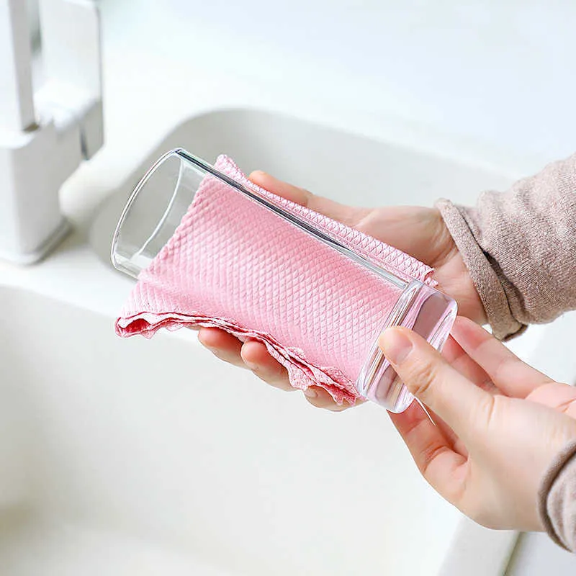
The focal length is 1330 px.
Measured end to end, the clear glass tumbler is approximately six inches.
Seen from the camera, the pink cloth at column 271, row 285 lies at a depth of twenty-two inches.
A string stretched from the clear glass tumbler at column 175, row 203 to the pink cloth at column 271, row 285 would measure two inches.
The distance between the camera and the clear glass tumbler comes out to twenty-two inches.
